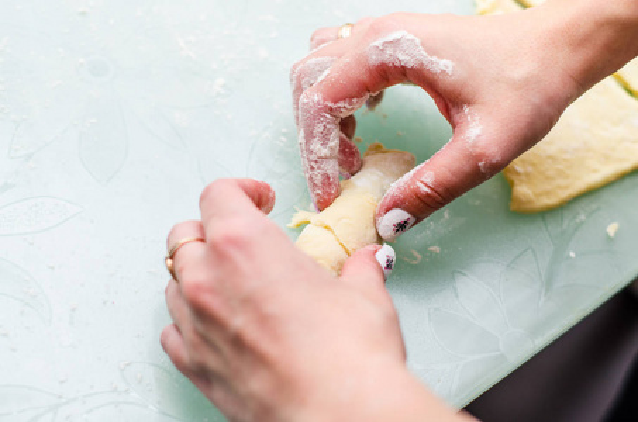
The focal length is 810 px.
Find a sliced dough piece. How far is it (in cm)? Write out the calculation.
Position in the image: (352, 210)
Opposite edges: (314, 259), (399, 151)
Span in pixels = sqrt((399 - 314)**2 + (259 - 151)**2) = 137 px
Physical span ~ 6.3 cm
Depth = focal length * physical span / span in pixels = 810 * 6.3 / 137 = 37.2 cm
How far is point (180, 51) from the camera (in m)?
0.447
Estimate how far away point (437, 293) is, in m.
0.406
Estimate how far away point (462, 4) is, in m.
0.489
